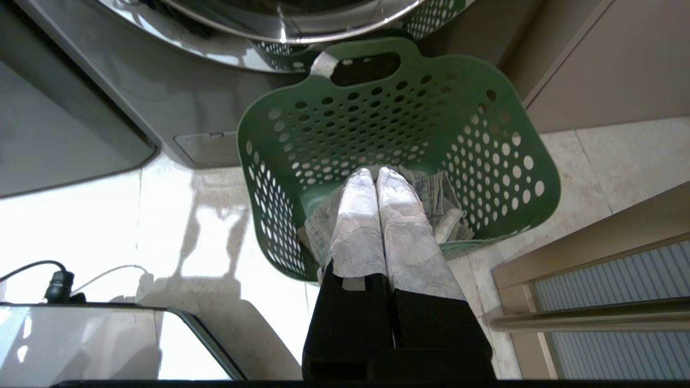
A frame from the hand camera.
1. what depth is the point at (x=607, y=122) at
807 millimeters
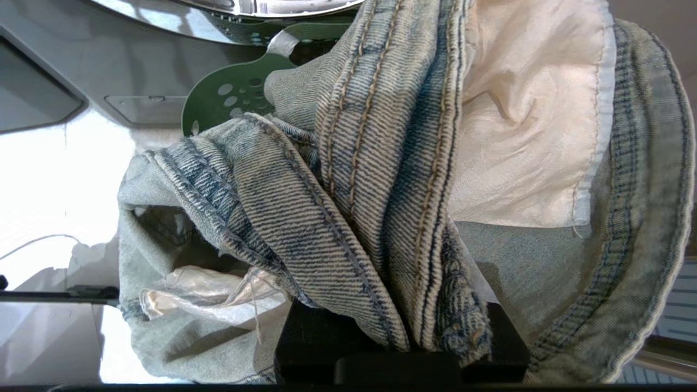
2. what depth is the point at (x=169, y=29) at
397 millimeters
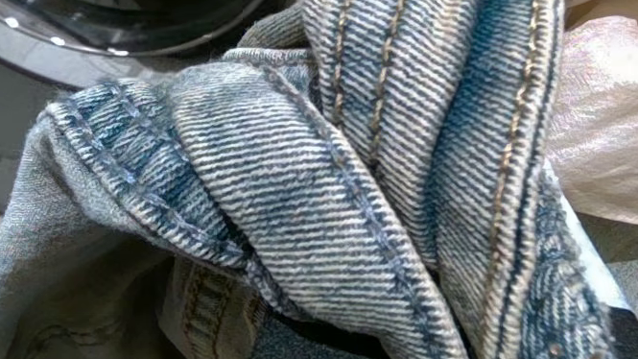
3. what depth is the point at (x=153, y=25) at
635 millimeters
